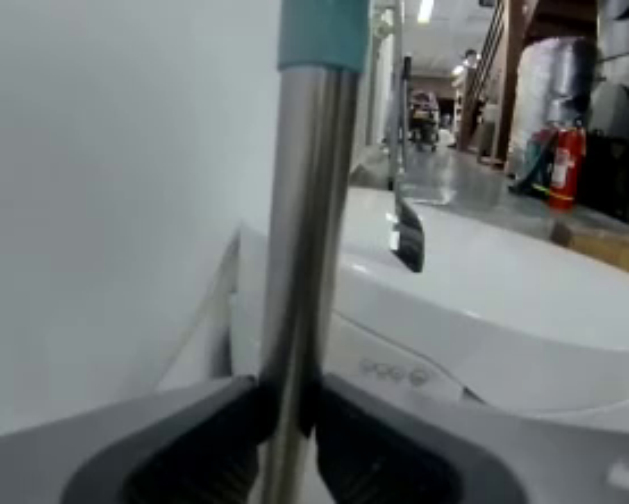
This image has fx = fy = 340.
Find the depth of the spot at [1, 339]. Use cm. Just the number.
14
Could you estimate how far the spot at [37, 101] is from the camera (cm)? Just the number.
13
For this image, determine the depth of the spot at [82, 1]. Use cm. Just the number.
14
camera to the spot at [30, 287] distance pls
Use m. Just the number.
0.15
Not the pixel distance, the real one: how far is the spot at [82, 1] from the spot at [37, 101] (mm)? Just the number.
68
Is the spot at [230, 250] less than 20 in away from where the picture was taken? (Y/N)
Y
